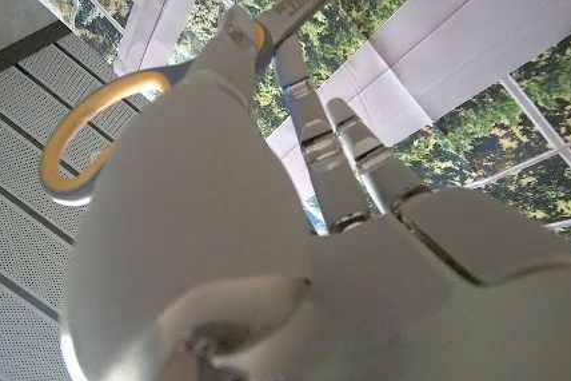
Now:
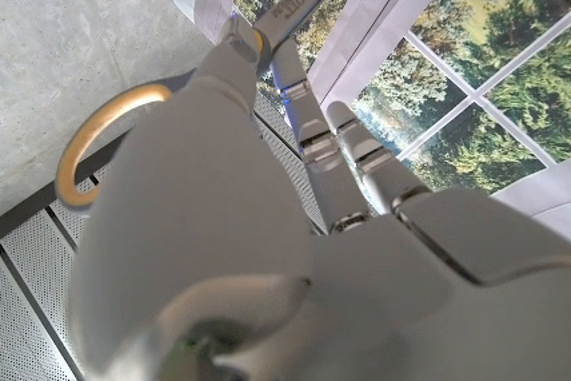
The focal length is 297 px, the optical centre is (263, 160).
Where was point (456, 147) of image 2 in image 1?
[257, 84]
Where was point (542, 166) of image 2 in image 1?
hidden
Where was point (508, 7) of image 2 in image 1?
out of view
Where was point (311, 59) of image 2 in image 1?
[129, 2]
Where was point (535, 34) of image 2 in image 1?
out of view
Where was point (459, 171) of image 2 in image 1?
[262, 105]
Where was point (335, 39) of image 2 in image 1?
out of view
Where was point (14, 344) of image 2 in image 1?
out of view
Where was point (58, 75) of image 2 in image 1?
out of view
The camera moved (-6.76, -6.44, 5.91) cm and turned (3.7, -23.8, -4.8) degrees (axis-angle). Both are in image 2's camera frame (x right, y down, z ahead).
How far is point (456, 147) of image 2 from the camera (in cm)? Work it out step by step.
Match in image 1: (257, 84)
Lens distortion: small, but non-square pixels can throw off triangulation
Depth by eye ≈ 42.9 cm
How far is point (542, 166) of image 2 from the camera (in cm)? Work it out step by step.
Match in image 1: hidden, so can't triangulate
Depth by eye ≈ 36.9 cm
